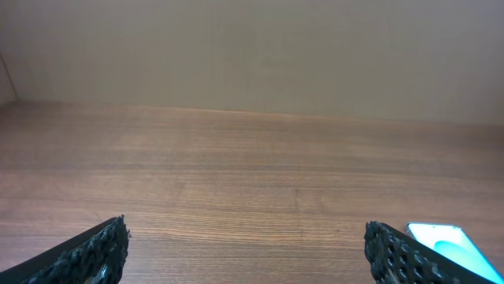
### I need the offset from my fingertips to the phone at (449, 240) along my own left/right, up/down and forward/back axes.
Right by 24.0 centimeters; down by 16.9 centimeters; forward by 15.4 centimeters

